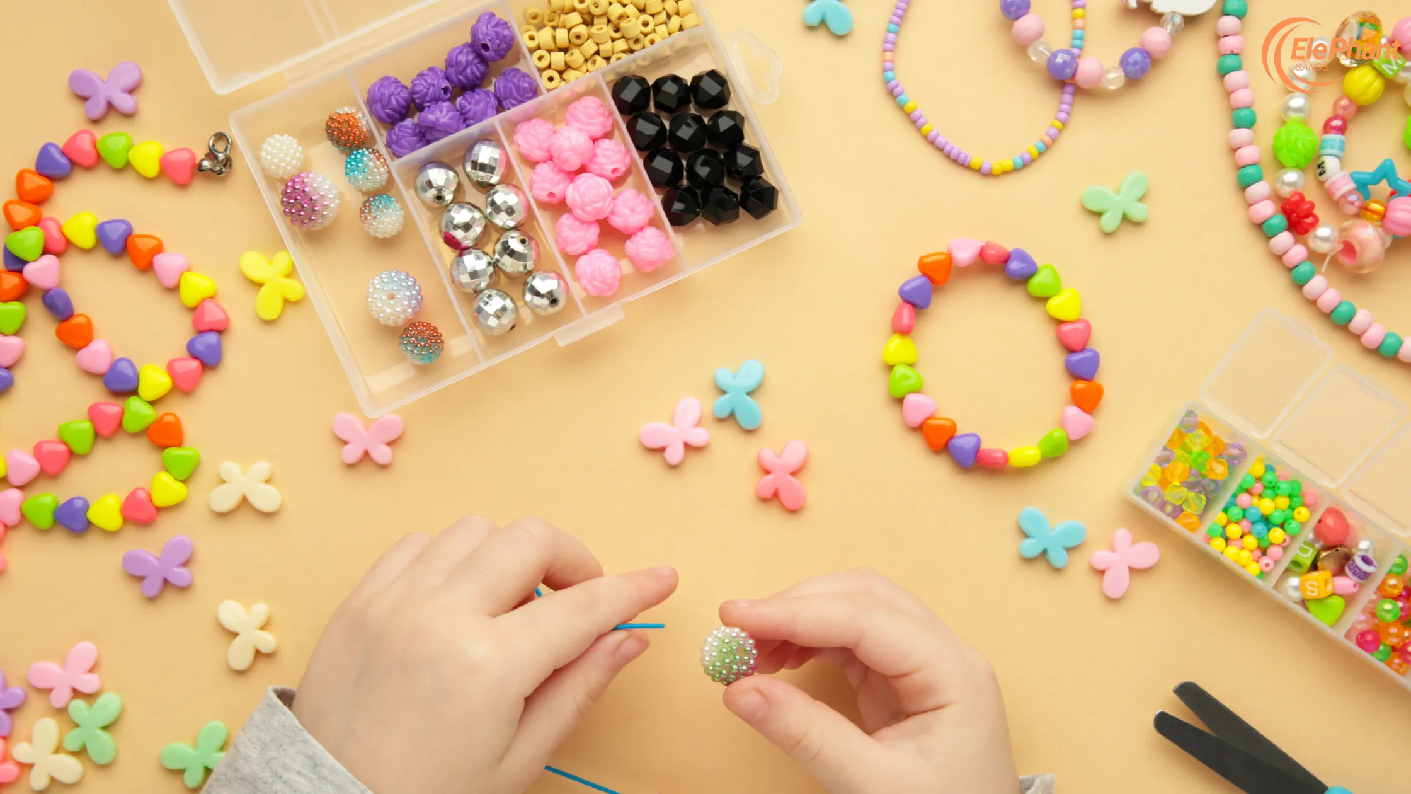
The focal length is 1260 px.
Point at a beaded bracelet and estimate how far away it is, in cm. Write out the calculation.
Location: (1068, 338)
Opposite edges: (925, 256), (1060, 454)
Span in the image = √((1060 − 925)² + (454 − 256)²) = 240 px
Actual span ≈ 6.7 cm
Depth = focal length × actual span / span in the image = 1260 × 6.7 / 240 = 35.2 cm
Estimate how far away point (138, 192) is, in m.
0.358
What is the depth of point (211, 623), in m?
0.354
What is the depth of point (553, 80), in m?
0.347
